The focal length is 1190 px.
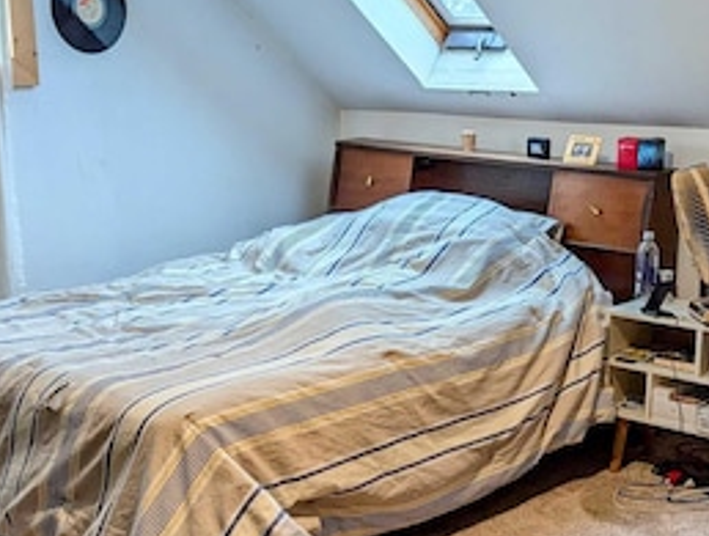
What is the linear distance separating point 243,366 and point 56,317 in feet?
2.66

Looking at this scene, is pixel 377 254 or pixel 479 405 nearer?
pixel 479 405

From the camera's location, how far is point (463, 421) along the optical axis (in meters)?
3.28

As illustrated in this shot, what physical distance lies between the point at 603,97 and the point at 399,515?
1849 mm

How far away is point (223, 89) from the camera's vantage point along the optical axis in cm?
476

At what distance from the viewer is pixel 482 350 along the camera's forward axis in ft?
11.0

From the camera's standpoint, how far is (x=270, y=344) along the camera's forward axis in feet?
10.6

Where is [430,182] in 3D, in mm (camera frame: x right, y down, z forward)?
(300, -331, 4664)

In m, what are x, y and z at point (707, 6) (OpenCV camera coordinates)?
(1.07, -0.79, 3.60)

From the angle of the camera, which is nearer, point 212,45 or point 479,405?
point 479,405

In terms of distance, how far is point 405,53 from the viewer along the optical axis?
4.62 meters

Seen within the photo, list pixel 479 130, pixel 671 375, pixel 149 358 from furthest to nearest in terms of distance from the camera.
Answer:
pixel 479 130
pixel 671 375
pixel 149 358

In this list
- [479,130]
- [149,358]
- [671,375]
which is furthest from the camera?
[479,130]

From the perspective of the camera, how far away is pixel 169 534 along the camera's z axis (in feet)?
8.44

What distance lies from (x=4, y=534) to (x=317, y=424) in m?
0.82

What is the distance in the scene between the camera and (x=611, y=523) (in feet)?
11.2

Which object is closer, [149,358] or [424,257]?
[149,358]

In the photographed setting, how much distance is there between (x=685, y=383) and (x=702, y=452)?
408mm

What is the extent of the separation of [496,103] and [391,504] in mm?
2006

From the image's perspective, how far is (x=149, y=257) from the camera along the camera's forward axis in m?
4.62

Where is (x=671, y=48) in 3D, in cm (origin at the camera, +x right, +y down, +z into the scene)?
(103, -71, 382)

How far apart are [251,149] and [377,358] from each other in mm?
1954

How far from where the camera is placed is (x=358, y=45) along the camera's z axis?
466cm
